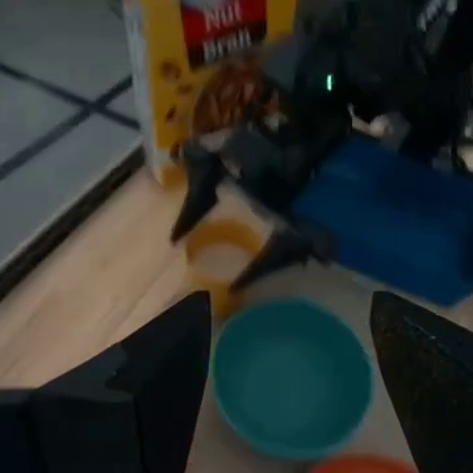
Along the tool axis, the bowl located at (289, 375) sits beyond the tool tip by 27.1 centimeters.
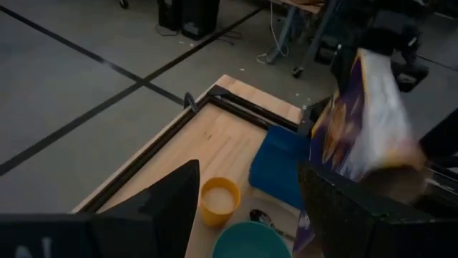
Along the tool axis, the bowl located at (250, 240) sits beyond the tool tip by 26.7 centimeters.
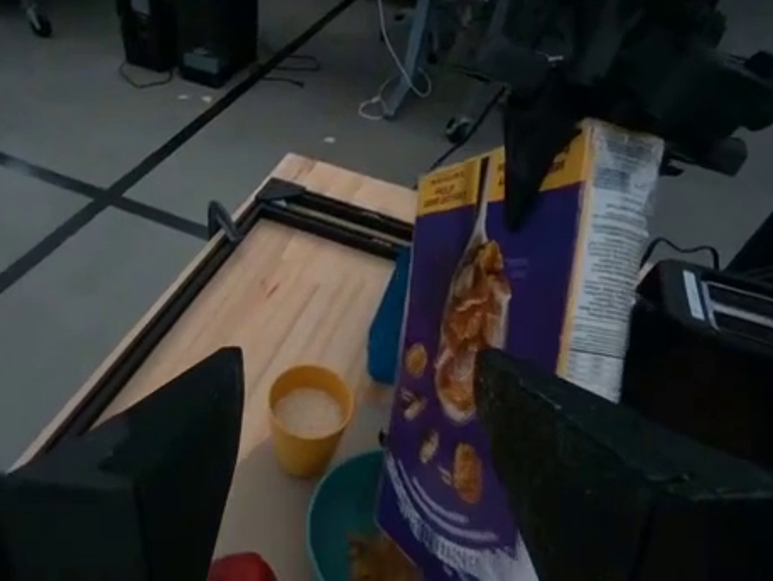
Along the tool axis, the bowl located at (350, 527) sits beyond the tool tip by 29.3 centimeters.
